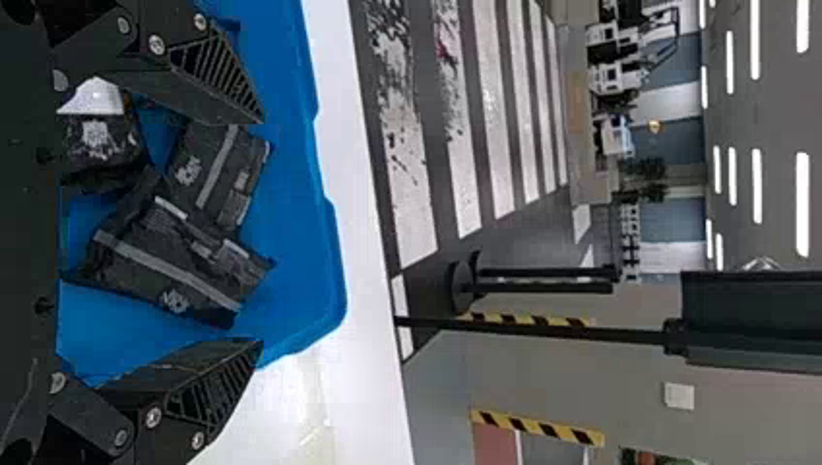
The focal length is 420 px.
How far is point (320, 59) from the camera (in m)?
0.507
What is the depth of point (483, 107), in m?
3.192
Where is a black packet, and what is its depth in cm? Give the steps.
Position in the image: (163, 258)
Opposite edges: (105, 221), (238, 311)
Size in the image = √((238 - 105)² + (311 - 221)²) = 161 px
Actual size ≈ 11.2 cm
Depth = focal length × actual size / size in the image = 420 × 11.2 / 161 = 29.2 cm
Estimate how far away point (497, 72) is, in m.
3.533
